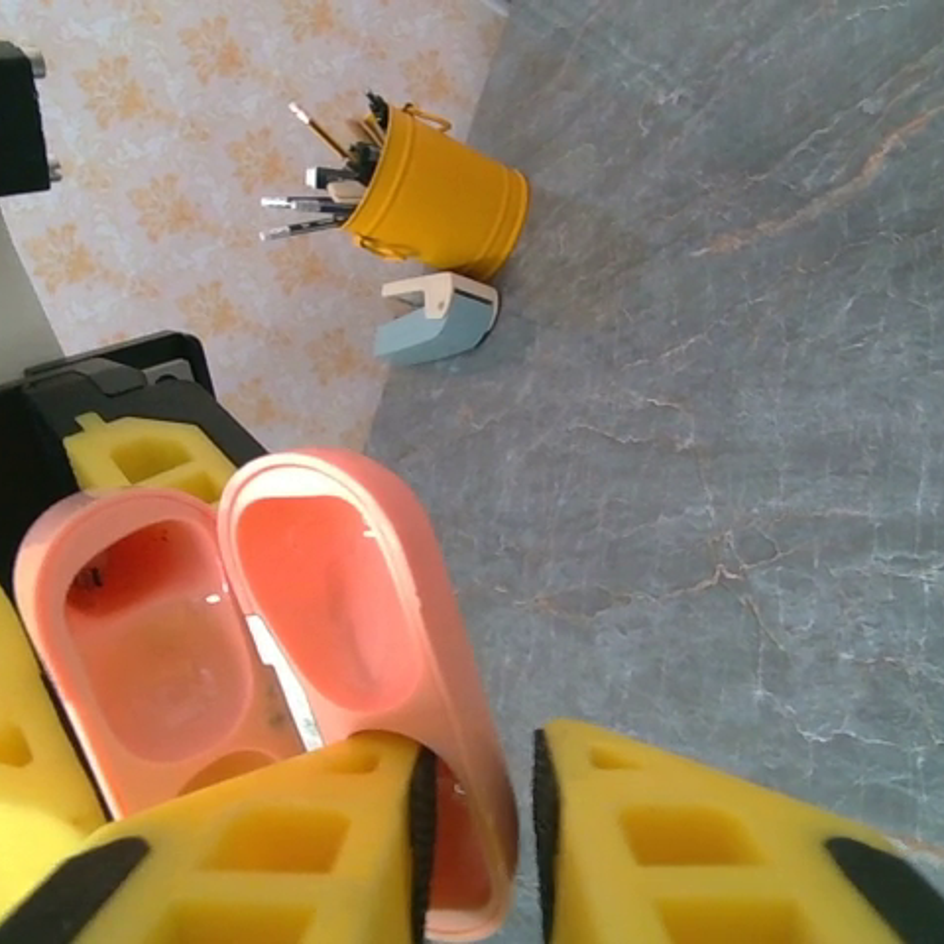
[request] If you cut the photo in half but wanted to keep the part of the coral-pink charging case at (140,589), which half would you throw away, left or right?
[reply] right
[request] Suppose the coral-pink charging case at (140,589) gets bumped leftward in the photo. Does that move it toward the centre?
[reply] no
